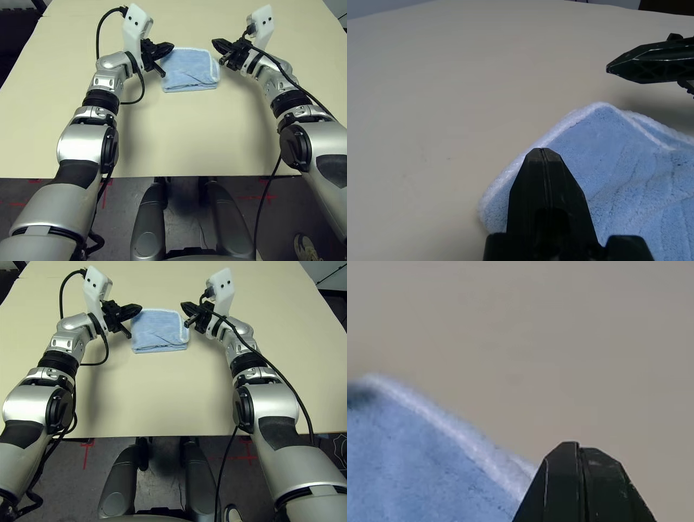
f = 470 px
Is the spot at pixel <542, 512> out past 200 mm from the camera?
no
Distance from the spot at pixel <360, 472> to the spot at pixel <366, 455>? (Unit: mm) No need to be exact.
8
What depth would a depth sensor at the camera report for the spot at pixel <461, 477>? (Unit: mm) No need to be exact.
178
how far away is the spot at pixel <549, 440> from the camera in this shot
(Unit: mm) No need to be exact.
219
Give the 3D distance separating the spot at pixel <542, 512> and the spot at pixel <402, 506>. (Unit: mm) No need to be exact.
95
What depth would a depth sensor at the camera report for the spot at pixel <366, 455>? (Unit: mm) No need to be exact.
192
